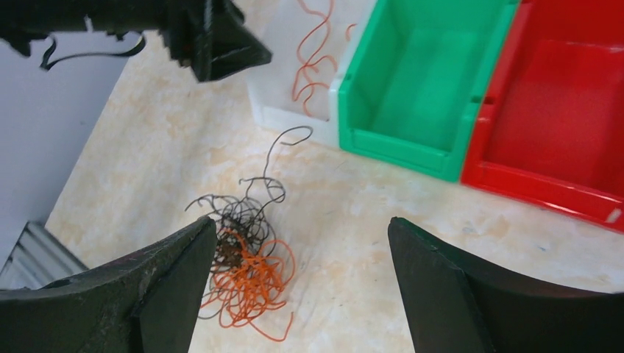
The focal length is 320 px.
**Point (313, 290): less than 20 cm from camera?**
no

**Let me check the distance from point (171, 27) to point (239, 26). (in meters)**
about 0.056 m

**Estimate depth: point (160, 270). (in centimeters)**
about 9.2 cm

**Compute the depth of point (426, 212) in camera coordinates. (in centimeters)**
about 31.2 cm

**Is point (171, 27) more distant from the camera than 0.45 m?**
no

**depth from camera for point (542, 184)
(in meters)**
about 0.238 m

